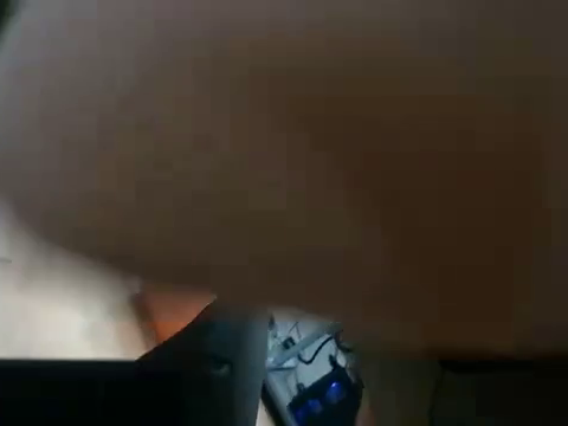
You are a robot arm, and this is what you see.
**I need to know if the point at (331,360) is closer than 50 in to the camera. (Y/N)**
N

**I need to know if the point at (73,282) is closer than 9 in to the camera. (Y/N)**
N

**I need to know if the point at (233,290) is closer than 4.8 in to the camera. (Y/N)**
Y

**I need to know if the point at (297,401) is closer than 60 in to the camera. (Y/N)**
N

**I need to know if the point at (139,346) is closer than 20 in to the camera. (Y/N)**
Y

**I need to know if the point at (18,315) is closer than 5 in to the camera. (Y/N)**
N

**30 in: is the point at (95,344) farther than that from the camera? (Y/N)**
N

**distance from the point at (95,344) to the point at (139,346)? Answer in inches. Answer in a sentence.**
The real-world distance between the point at (95,344) and the point at (139,346) is approximately 2.2 in.

